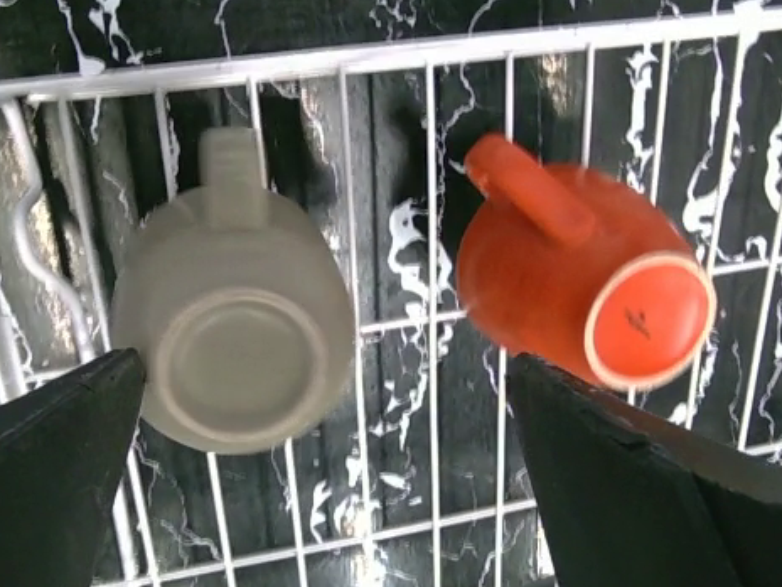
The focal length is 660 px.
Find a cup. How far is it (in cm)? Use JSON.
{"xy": [582, 277], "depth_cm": 16.5}
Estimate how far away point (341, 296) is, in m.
0.17
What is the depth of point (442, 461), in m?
0.29
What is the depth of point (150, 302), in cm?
14.8
